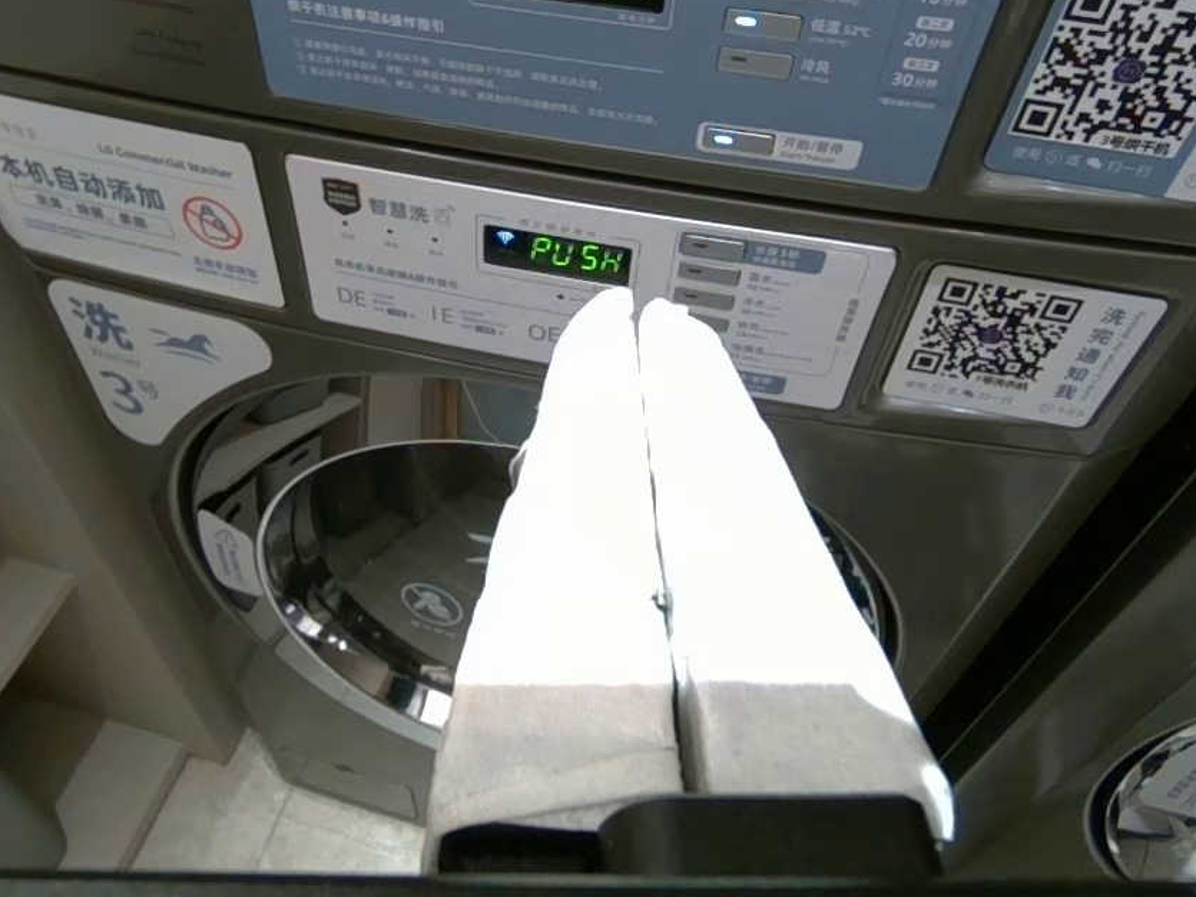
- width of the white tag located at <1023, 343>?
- ~4.0 inches
